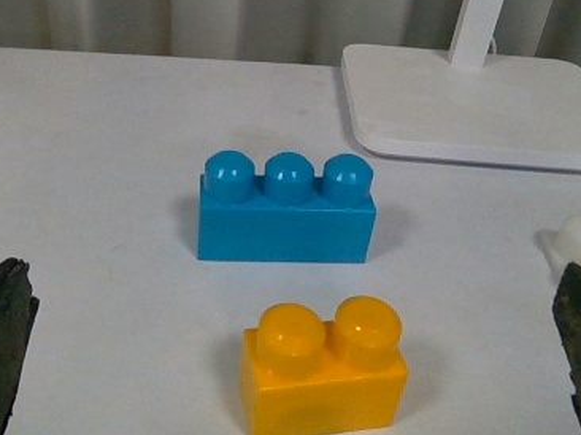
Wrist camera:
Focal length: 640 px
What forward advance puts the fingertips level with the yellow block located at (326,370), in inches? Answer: 3.8 inches.
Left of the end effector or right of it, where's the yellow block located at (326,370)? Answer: Right.
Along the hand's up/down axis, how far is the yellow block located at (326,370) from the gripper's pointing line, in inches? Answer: 5.0 inches down.
